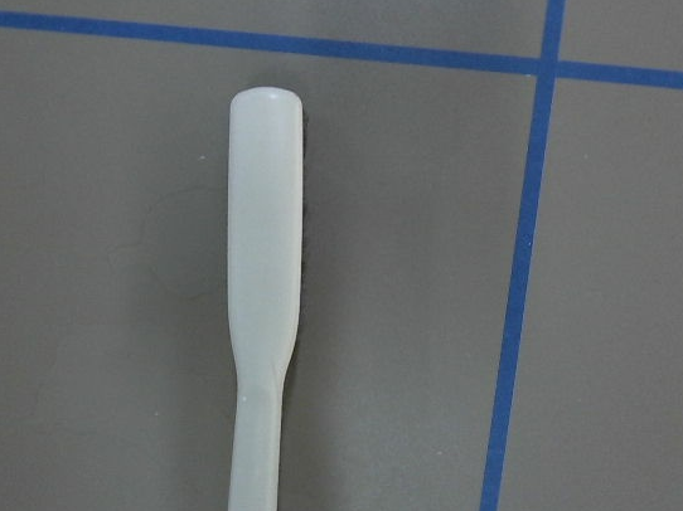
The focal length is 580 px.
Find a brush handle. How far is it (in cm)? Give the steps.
Pixel: (257, 424)
Edge pixels: (231, 468), (277, 470)
Apparent size = √((277 - 231)² + (470 - 468)²) = 46 px
True size ≈ 2.4 cm
Depth = focal length · true size / apparent size = 580 · 2.4 / 46 = 30.3 cm
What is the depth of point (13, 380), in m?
0.372
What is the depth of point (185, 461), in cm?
36.3
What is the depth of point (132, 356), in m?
0.365
